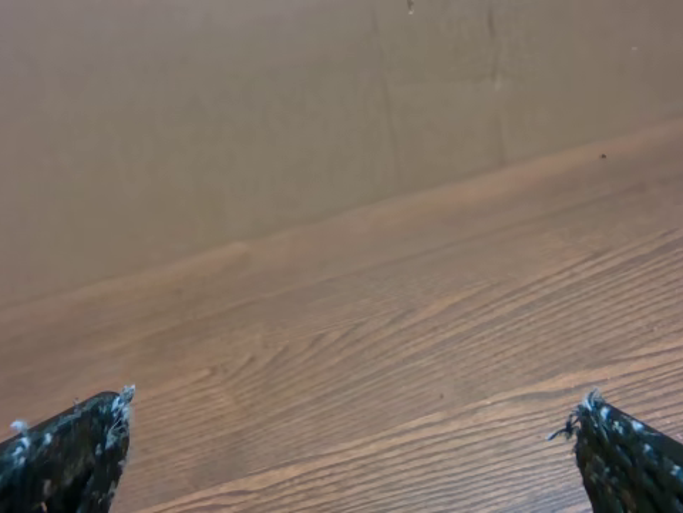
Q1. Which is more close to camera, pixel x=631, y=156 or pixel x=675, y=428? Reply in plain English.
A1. I'd say pixel x=675, y=428.

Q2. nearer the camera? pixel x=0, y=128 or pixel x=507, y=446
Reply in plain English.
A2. Pixel x=507, y=446 is closer.

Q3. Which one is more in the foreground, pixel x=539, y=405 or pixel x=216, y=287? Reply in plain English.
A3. Pixel x=539, y=405.

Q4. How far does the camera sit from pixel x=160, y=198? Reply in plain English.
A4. Approximately 59.5 centimetres.

